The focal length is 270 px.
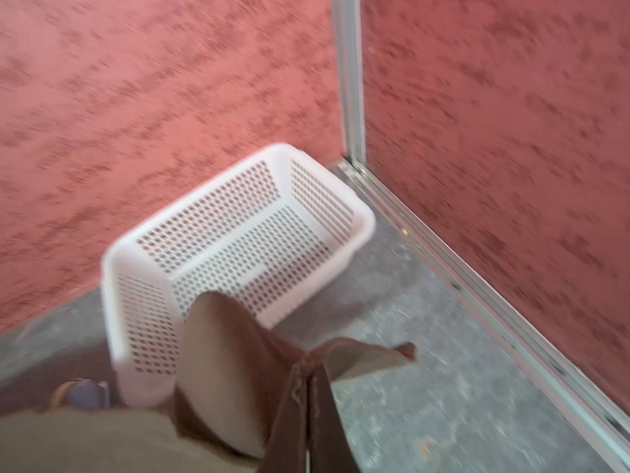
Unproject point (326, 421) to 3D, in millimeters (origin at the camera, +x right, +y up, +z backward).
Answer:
(3, -44, -70)

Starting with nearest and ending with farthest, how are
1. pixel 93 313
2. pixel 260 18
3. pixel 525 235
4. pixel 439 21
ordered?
1. pixel 439 21
2. pixel 525 235
3. pixel 260 18
4. pixel 93 313

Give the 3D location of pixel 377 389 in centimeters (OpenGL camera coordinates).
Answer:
(7.5, -17.4, -33.1)

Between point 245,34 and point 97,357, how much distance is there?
1.737ft

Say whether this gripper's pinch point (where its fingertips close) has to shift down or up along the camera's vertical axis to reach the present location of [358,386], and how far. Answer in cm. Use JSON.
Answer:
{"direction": "down", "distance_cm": 12.6}

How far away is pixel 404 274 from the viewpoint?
41.1 centimetres

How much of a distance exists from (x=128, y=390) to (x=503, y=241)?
478 mm

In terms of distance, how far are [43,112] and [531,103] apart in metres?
0.568

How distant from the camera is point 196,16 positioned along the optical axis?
1.129 ft

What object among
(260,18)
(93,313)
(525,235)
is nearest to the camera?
(525,235)

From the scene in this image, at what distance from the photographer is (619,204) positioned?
0.236 m

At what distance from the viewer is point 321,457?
61mm

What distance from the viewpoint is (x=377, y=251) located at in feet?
1.446

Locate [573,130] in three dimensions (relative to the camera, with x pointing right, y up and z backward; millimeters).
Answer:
(224, 86, -239)

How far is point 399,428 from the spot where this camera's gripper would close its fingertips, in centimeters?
27.9

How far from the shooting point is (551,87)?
0.238 meters

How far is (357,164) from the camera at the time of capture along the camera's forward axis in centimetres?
62.4

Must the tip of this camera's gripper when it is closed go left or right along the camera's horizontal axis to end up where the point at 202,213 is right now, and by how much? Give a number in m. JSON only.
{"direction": "left", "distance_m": 0.194}

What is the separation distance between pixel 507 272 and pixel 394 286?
15.4 cm

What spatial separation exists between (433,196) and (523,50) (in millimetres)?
233

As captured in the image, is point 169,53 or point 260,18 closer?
point 169,53

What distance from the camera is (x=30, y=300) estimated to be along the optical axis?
19.28 inches

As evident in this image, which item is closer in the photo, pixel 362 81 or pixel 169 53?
pixel 169 53

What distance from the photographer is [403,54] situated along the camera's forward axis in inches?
14.69

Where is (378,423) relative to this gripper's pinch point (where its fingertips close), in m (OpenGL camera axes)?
(0.077, -0.152, -0.217)

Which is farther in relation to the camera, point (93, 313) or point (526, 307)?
point (93, 313)

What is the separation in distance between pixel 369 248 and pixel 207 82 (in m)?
0.355
